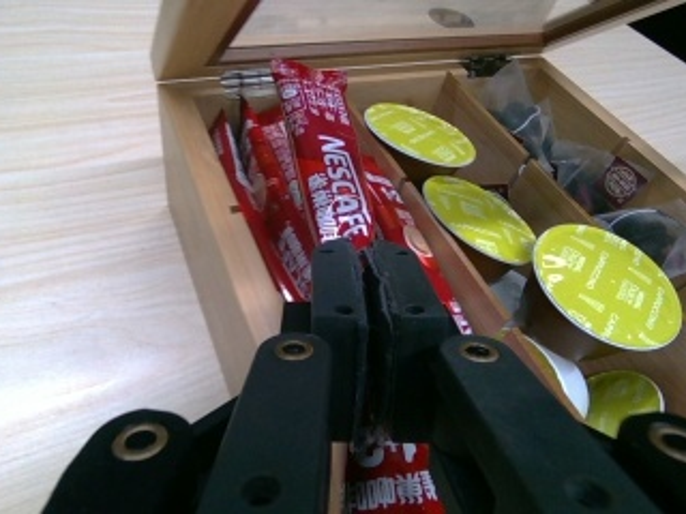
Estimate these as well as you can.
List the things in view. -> Wooden box, red coffee sticks, coffee capsules, tea bags, black gripper, table
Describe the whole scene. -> An open wooden box with compartments sits on a pale wood-grain surface. It holds red Nescafe sticks on the left, capsules with yellow-green tops in the middle and see-through bags with dark contents on the right. A black gripper reaches in from the bottom, over the red sticks.
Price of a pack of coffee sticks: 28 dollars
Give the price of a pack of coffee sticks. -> 28 dollars
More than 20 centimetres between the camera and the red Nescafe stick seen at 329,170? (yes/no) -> no
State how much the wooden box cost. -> Can't tell from the photo
